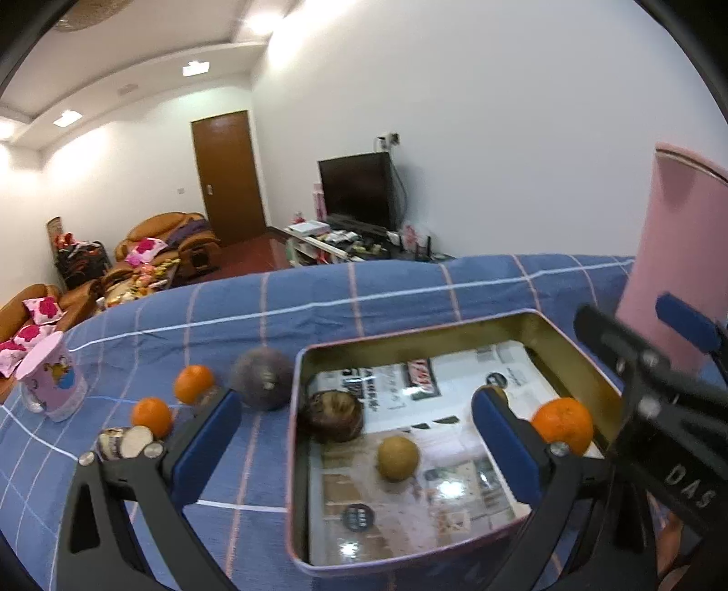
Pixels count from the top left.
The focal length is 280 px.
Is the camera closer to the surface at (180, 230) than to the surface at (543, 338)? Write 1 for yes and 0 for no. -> 0
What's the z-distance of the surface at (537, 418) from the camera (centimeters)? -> 13.5 centimeters.
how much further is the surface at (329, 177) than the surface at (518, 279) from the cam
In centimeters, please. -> 155.7 centimeters.
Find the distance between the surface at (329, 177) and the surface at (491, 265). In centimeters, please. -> 181.2 centimeters.
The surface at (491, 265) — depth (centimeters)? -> 26.1 centimeters.
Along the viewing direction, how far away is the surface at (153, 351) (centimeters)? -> 25.4 centimeters.
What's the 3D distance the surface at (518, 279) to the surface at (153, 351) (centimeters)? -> 40.3 centimeters.
